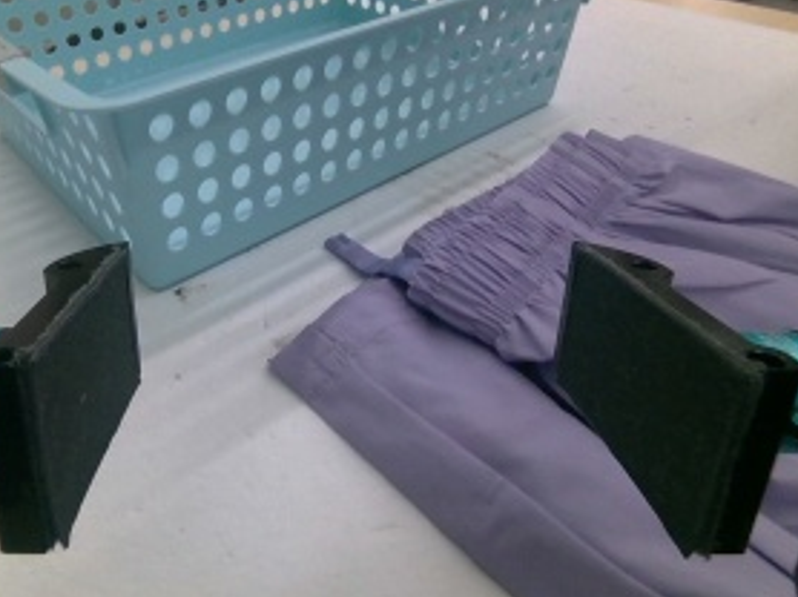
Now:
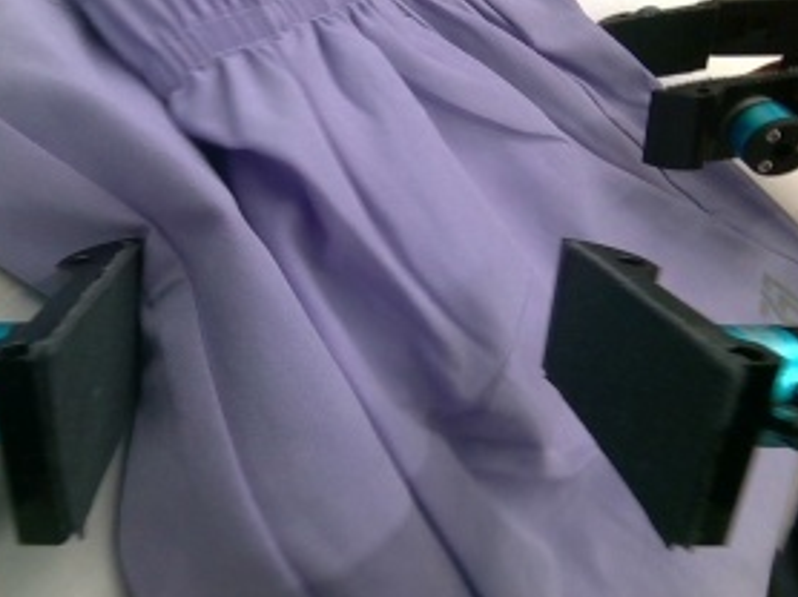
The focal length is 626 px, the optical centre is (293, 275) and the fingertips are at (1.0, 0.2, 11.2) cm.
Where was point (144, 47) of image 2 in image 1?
[470, 319]
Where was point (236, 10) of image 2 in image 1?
[512, 282]
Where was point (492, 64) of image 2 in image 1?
[690, 244]
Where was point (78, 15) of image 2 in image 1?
[426, 313]
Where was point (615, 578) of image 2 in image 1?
out of view
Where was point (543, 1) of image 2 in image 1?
[715, 183]
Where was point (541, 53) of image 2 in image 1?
[727, 221]
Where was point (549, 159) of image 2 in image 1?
[767, 297]
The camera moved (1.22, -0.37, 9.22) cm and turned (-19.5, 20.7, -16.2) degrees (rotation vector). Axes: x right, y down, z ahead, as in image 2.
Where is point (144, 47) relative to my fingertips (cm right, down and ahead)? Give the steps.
Same point in image 1: (470, 319)
Lens distortion: small
With the camera's turn undone = (470, 319) rotated by (19.5, -20.7, 16.2) degrees = (253, 120)
Parallax in x = 253 - 144 = 109 px
Pixels from centre = 253 - 293 = -40 px
Depth = (focal length * move right - pixels from centre * move ahead) / parallax = (626 * 1.22 - (-40) * 9.22) / 109 = (763.72 - (-368.8)) / 109 = 1132.52 / 109 = 10.4 cm
Right of the camera = (x - centre x) * depth / focal length = (144 - 293) * 10.4 / 626 = -2.5 cm
Down from the camera = (y - centre y) * depth / focal length = (47 - 275) * 10.4 / 626 = -3.8 cm
Offset = (right, down, depth) - fingertips = (-2.5, -3.8, 10.4) - (1.0, 0.2, 11.2) = (-3.5, -4.0, -0.8) cm
Between the fingers? no
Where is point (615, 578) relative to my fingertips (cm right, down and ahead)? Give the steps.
Same point in image 1: out of view, so can't triangulate
Depth ≈ 10.2 cm
Right of the camera = (x - centre x) * depth / focal length = (615 - 293) * 10.2 / 626 = 5.2 cm
Down from the camera = (y - centre y) * depth / focal length = (578 - 275) * 10.2 / 626 = 4.9 cm
Offset = (right, down, depth) - fingertips = (5.2, 4.9, 10.2) - (1.0, 0.2, 11.2) = (4.2, 4.7, -1.0) cm
Between the fingers? no
